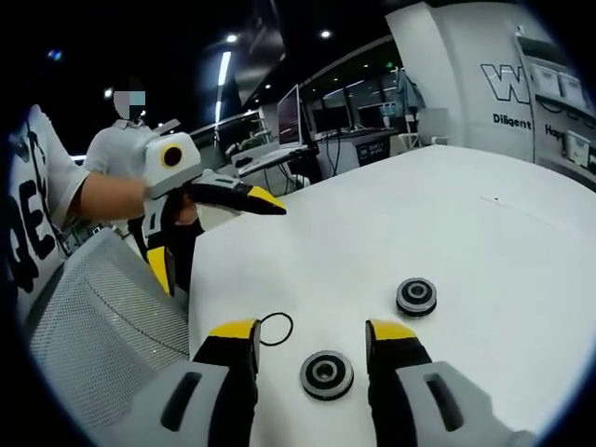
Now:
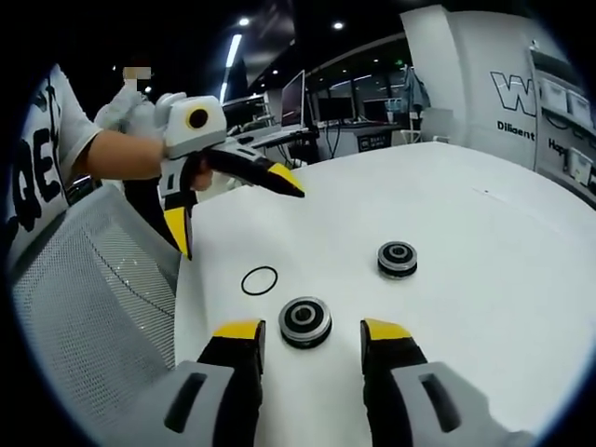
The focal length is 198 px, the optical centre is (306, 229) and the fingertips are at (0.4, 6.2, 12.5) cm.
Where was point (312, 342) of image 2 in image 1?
[334, 396]
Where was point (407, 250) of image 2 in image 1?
[426, 289]
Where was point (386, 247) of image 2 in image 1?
[404, 286]
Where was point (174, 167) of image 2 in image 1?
[156, 206]
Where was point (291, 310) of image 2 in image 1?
[311, 366]
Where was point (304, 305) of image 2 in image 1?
[326, 361]
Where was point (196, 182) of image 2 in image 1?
[181, 217]
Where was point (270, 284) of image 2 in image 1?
[285, 334]
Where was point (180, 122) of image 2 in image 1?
[156, 162]
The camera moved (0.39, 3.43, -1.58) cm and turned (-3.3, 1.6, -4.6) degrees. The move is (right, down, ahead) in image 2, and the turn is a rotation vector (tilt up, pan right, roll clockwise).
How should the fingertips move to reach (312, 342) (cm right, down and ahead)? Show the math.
In image 1: (334, 396)
Lens distortion: too large to triangulate
Depth by eye ≈ 13.0 cm
Right of the camera ≈ 0.4 cm
Down from the camera ≈ 8.4 cm
Offset = (right, down, depth) − fingertips = (0.4, 8.4, 13.0) − (0.4, 6.2, 12.5) = (0.0, 2.2, 0.5) cm
If I closed now, would that point be between the fingertips? no
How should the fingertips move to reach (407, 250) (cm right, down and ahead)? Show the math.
In image 1: (426, 289)
Lens distortion: too large to triangulate
Depth by eye ≈ 18.0 cm
Right of the camera ≈ 10.2 cm
Down from the camera ≈ 2.2 cm
Offset = (right, down, depth) − fingertips = (10.2, 2.2, 18.0) − (0.4, 6.2, 12.5) = (9.8, -4.0, 5.5) cm
If I closed now, would that point be between the fingertips? no
